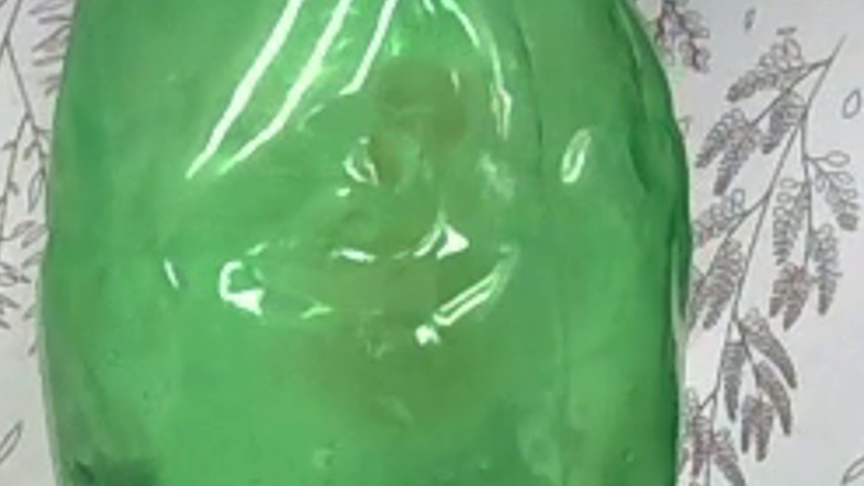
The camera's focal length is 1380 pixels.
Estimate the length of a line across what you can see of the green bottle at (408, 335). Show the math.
True span ≈ 4.9 cm
Opposite edges: (43, 335), (676, 335)
Span in the image = 676 - 43 = 633 px
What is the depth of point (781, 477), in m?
0.27
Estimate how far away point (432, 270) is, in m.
0.10
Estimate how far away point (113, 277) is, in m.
0.10
